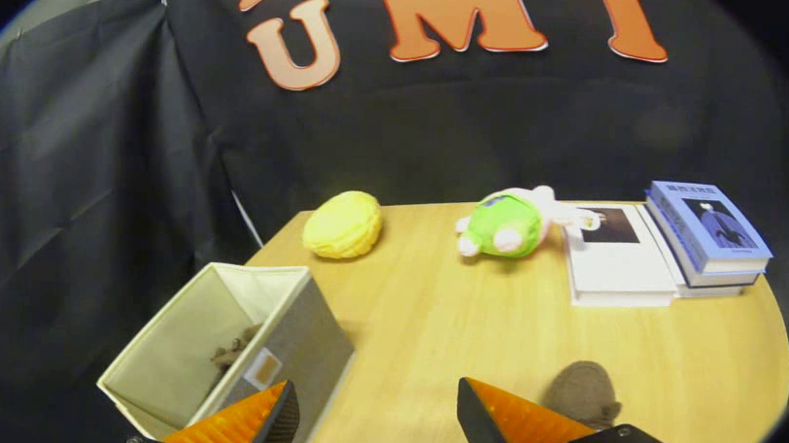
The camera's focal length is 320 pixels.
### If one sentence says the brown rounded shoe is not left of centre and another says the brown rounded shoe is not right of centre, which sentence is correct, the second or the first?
the first

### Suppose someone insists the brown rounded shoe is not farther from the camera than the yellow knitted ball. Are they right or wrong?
right

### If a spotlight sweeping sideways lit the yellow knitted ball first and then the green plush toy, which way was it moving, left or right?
right

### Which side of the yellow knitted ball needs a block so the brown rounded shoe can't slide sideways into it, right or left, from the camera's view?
right

